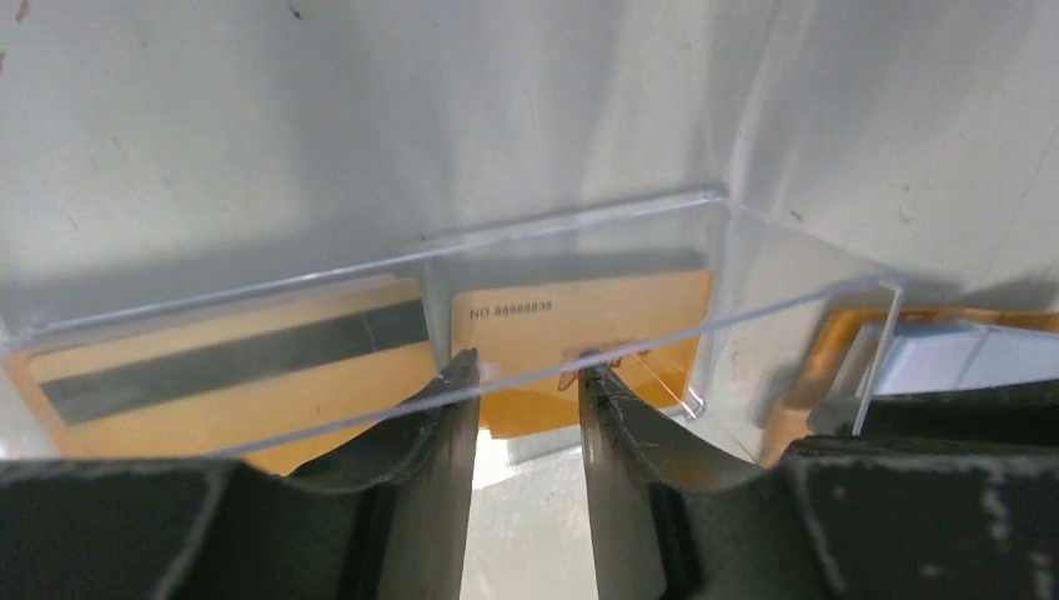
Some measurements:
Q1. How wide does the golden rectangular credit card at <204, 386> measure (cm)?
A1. 3.4

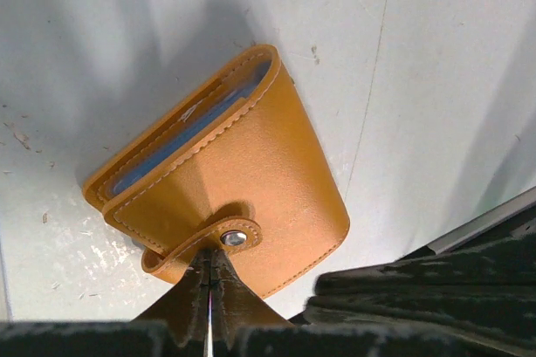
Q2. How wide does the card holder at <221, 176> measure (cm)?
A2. 8.2

